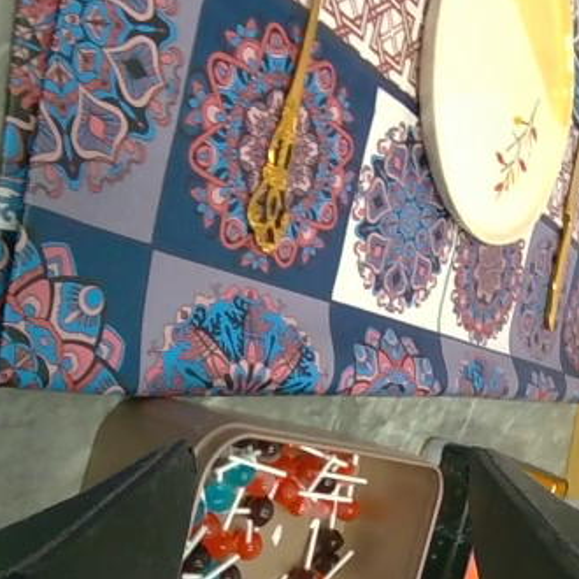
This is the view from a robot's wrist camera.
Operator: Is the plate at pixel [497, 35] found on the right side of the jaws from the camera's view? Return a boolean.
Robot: True
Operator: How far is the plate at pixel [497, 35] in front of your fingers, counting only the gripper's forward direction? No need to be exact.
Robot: Still 36 cm.
